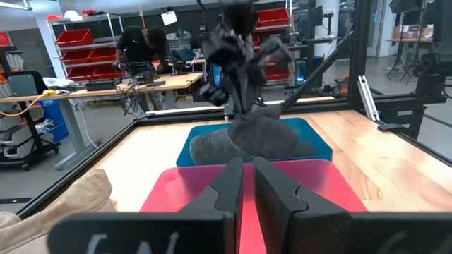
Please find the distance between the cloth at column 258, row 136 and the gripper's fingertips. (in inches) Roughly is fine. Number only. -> 11
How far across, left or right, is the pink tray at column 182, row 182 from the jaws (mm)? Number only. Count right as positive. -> -82
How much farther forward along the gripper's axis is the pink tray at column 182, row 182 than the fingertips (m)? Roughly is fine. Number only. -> 0.21
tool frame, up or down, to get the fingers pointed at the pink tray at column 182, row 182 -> down
